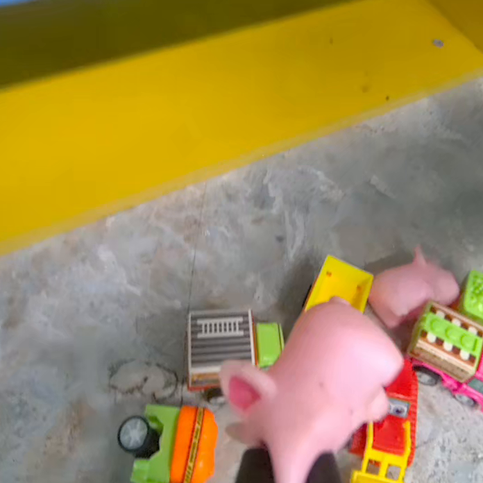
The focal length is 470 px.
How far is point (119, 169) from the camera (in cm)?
27.7
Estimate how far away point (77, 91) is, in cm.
30.4
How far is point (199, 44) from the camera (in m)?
0.341
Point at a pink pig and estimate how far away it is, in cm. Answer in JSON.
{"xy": [302, 402], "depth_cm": 9.6}
